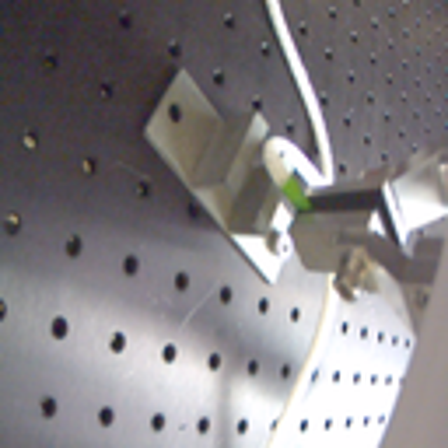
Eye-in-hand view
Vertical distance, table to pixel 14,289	0.0 inches.
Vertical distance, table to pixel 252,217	0.9 inches.
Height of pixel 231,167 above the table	1.1 inches.
